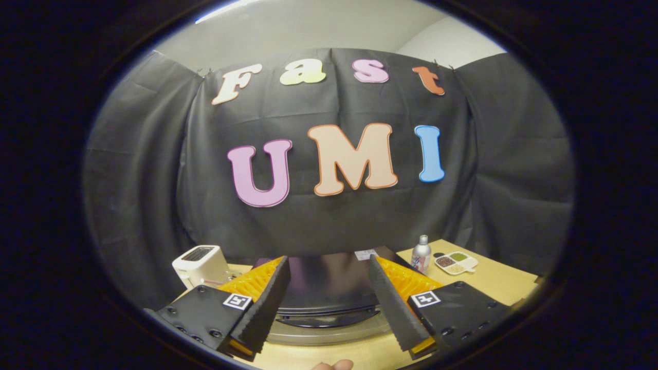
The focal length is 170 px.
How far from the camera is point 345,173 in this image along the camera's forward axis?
25.48 inches

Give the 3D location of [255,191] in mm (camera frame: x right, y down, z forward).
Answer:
(-312, 1, 636)

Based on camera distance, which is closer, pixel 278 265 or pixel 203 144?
pixel 278 265

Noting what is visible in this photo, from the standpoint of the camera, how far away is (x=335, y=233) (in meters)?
0.67

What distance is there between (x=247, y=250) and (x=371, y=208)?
599 mm

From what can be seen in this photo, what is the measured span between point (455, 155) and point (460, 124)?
24.4 centimetres

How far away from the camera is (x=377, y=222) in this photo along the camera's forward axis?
680 millimetres

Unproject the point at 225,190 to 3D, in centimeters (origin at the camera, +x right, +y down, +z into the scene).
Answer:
(-46.8, -0.4, 63.5)

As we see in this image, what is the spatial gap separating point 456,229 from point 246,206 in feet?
3.61

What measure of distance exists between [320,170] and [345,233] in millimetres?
307

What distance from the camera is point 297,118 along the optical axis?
619 mm

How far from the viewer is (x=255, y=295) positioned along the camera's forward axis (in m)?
0.07

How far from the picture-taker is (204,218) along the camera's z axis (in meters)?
0.64

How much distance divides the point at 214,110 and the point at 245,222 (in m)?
0.67

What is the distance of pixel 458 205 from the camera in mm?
731

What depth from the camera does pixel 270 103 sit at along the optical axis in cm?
61.0

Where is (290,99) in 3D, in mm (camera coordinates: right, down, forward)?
(-182, -460, 612)

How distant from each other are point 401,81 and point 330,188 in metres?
0.74

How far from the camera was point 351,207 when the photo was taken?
26.12 inches

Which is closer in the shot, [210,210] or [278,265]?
[278,265]
